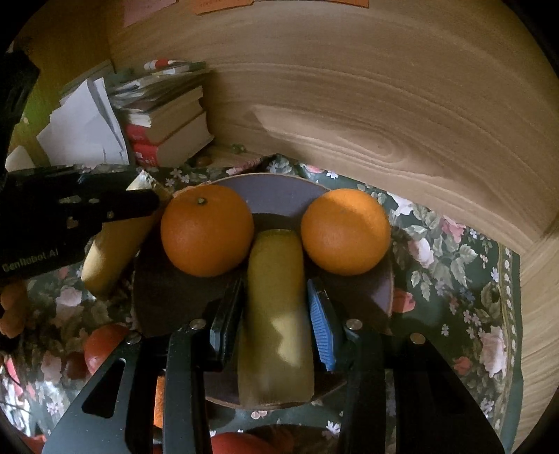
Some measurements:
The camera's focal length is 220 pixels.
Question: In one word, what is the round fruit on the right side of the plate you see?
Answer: Orange

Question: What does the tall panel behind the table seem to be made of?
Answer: The panel seems to be made of wood.

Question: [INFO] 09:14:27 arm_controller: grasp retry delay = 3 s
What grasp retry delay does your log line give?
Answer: The log gives a grasp retry delay of 3 s.

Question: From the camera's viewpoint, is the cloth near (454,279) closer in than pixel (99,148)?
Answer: Yes.

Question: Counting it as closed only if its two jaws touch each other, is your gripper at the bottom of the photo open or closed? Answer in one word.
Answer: Open

